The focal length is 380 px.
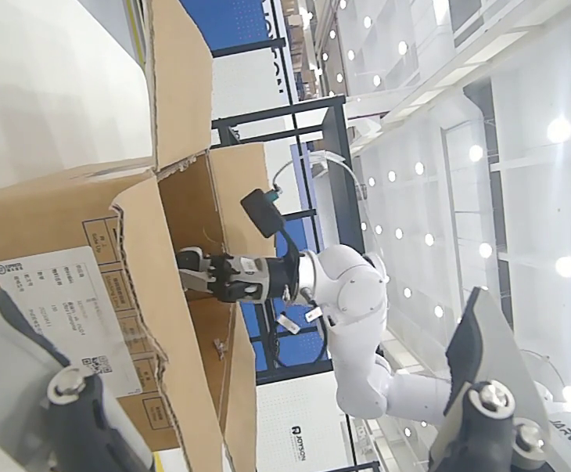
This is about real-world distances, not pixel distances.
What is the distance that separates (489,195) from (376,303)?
547.9 centimetres

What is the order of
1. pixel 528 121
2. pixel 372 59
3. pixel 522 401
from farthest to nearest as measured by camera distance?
1. pixel 372 59
2. pixel 528 121
3. pixel 522 401

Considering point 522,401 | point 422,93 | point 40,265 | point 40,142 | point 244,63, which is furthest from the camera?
point 422,93

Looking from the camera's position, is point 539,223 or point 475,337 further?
point 539,223

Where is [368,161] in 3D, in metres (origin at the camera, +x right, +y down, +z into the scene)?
(1.625, -1.455, 7.538)

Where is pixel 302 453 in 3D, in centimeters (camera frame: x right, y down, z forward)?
(16.1, 208.4, 338.7)

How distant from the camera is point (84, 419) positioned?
7.4 centimetres

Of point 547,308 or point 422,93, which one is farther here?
point 422,93

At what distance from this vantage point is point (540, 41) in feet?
14.008

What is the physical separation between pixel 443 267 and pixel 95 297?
659.7cm

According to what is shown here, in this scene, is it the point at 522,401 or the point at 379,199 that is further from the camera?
the point at 379,199

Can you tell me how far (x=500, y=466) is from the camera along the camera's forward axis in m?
0.066

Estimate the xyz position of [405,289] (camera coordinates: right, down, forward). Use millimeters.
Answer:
(2309, 1018, 7112)

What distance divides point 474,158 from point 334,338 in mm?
5633

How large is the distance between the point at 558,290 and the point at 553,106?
2165mm

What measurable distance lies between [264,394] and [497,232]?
3.965 metres

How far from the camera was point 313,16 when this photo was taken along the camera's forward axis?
23.140ft

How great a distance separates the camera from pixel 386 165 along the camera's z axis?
7174 mm

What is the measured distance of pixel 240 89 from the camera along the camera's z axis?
3.169m

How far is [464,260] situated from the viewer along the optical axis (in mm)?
5778

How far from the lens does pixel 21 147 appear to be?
36.8 centimetres

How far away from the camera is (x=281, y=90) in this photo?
3.179m

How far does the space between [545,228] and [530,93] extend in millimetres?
1606
